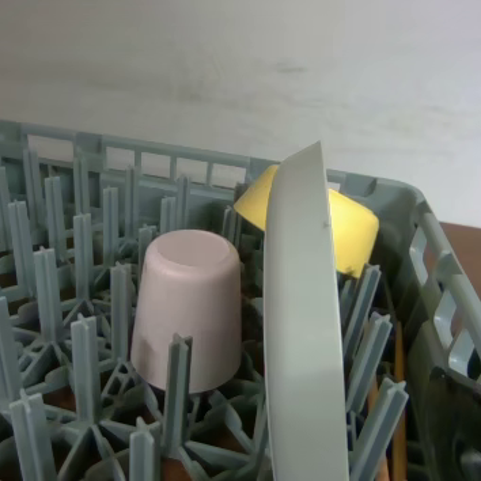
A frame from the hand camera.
- side offset from the fingertips to the small yellow bowl located at (355, 220) (cm): 10.2 to the right
- the small yellow bowl located at (355, 220) depth along approach from the gripper tips (cm): 21.8
